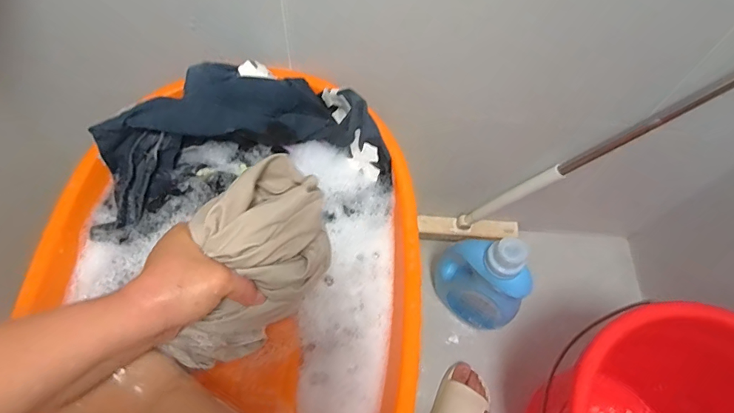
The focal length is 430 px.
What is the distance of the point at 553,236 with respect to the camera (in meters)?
1.156

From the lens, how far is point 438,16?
0.641 meters

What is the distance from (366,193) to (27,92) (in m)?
0.466

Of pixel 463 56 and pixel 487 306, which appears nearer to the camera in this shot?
pixel 463 56

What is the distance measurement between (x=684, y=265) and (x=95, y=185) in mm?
1120

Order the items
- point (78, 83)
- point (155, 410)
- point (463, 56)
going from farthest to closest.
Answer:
point (463, 56), point (78, 83), point (155, 410)

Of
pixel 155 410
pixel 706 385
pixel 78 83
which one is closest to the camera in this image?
pixel 155 410

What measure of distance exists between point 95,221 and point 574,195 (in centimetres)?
117.2

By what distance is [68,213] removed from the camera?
49.9 centimetres

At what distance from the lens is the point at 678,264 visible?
0.962 m

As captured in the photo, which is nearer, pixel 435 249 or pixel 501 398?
pixel 435 249

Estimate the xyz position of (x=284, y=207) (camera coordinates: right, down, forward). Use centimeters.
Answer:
(-6.9, 0.1, 36.3)

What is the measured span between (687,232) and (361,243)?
2.671ft

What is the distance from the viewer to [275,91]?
0.552 metres

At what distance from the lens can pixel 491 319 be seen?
84.0cm

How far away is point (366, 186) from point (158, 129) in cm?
26.1

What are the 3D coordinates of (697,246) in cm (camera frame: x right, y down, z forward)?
(70.3, 8.6, 92.4)

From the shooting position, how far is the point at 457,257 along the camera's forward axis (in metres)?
0.831

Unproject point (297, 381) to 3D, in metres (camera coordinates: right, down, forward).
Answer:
(-0.073, 0.184, 0.456)

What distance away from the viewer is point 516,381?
1138mm

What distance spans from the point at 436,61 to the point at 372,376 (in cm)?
48.8

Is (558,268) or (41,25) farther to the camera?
(558,268)

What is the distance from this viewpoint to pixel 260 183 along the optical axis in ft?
1.374
